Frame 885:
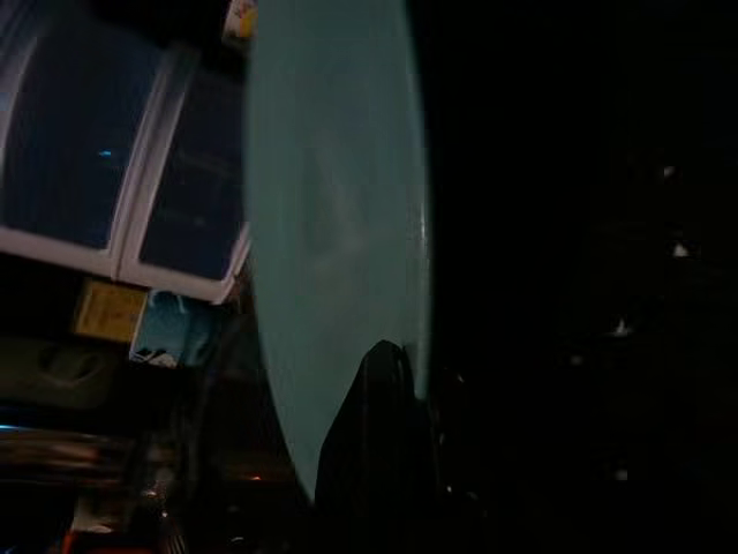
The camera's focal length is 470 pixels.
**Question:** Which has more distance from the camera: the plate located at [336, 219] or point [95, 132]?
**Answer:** That would be point [95, 132].

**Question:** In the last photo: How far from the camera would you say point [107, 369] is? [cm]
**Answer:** About 57.2 cm from the camera.

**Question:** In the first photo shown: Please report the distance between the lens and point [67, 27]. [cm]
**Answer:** Point [67, 27] sits about 37.6 cm away.

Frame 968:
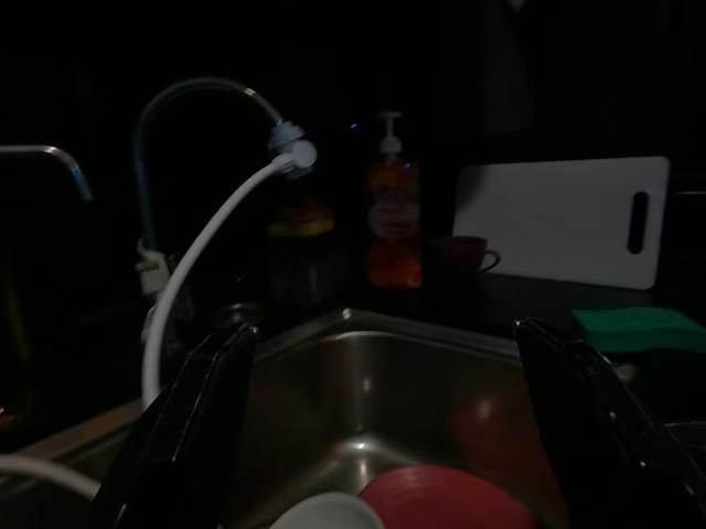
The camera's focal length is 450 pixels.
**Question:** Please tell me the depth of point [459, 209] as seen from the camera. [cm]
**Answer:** Close to 79.2 cm.

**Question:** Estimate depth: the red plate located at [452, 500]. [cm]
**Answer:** It's 49.4 cm away.

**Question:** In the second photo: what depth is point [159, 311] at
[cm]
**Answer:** Somewhere near 37.6 cm.

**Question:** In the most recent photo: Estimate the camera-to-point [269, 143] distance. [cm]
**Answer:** It's roughly 49.2 cm from the lens.

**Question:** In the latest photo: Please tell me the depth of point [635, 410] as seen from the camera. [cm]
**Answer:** Its depth is about 7.1 cm.

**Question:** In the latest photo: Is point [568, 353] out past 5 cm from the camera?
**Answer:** Yes

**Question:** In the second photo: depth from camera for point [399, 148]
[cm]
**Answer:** About 68.1 cm.

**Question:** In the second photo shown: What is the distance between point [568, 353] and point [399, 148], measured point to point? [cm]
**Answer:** Around 62.6 cm.

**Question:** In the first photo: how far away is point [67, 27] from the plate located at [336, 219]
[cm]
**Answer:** Just about 35.4 cm.

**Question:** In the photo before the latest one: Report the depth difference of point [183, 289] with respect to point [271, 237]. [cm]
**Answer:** Around 21.0 cm, I think.

